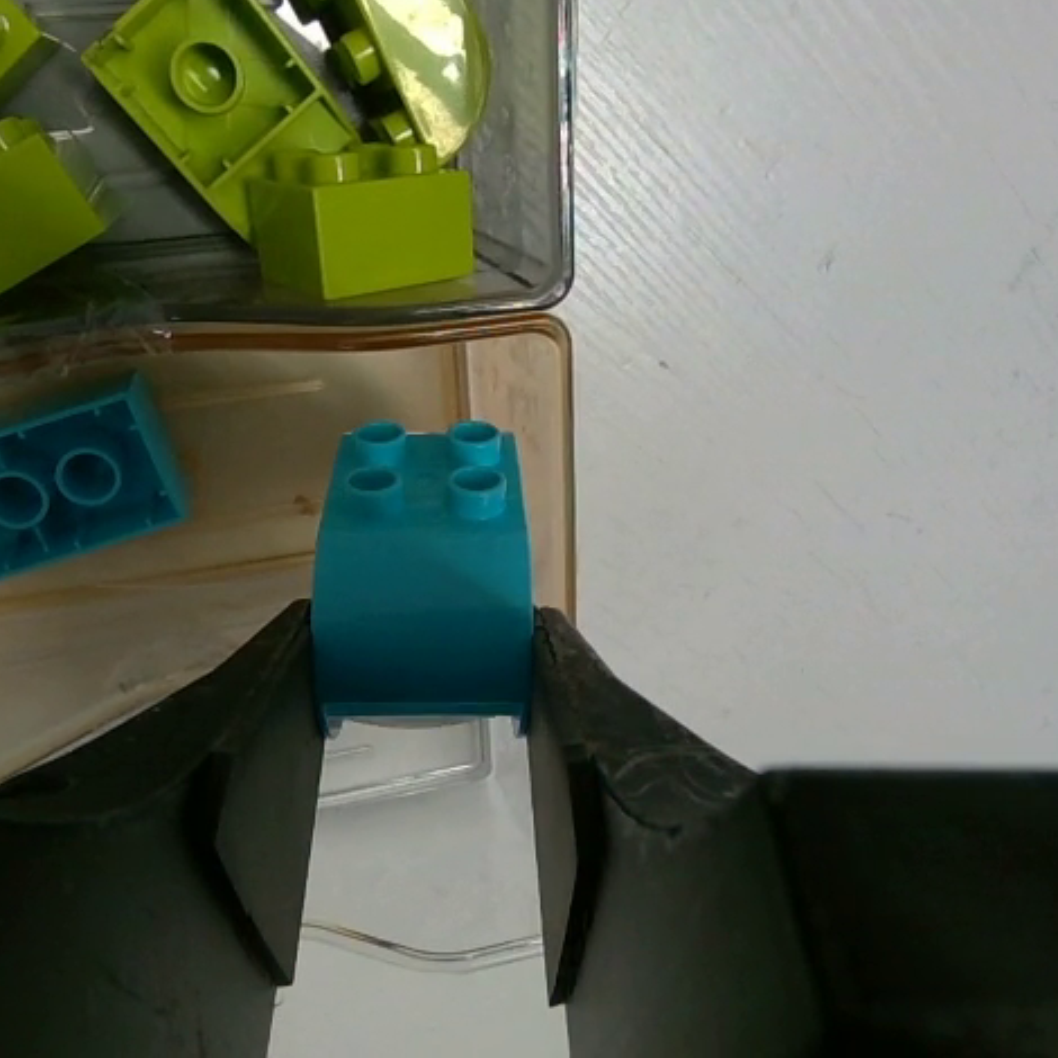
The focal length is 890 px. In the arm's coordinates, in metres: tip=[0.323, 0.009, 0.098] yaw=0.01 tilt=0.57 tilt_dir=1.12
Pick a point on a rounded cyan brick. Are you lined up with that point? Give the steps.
Rounded cyan brick: at (422, 572)
Where the gripper would land: (428, 625)
Offset right in the image ≈ -0.005 m
Offset up in the image ≈ 0.017 m
Image right, in the arm's axes = (cos(yaw), sin(yaw)) = (cos(0.01), sin(0.01)) = (1.000, 0.010)
Image up, in the arm's axes = (-sin(yaw), cos(yaw)) = (-0.010, 1.000)
Move = offset right · image right + offset up · image up = -0.005 · (1.000, 0.010) + 0.017 · (-0.010, 1.000) = (-0.005, 0.017) m
Goal = tip + move = (0.323, 0.009) + (-0.005, 0.017) = (0.318, 0.026) m
Distance to move = √((-0.005)² + 0.017²) = 0.018 m
Lined up (within 0.02 m)? 0.018 < 0.02, so yes
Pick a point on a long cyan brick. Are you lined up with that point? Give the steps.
Long cyan brick: at (7, 516)
Where the gripper would land: (428, 625)
Offset right in the image ≈ -0.077 m
Offset up in the image ≈ 0.004 m
Image right, in the arm's axes = (cos(yaw), sin(yaw)) = (cos(0.01), sin(0.01)) = (1.000, 0.010)
Image up, in the arm's axes = (-sin(yaw), cos(yaw)) = (-0.010, 1.000)
Move = offset right · image right + offset up · image up = -0.077 · (1.000, 0.010) + 0.004 · (-0.010, 1.000) = (-0.077, 0.003) m
Goal = tip + move = (0.323, 0.009) + (-0.077, 0.003) = (0.246, 0.012) m
Distance to move = √((-0.077)² + 0.003²) = 0.077 m
Lined up (within 0.02 m)? 0.077 ≥ 0.02, so no
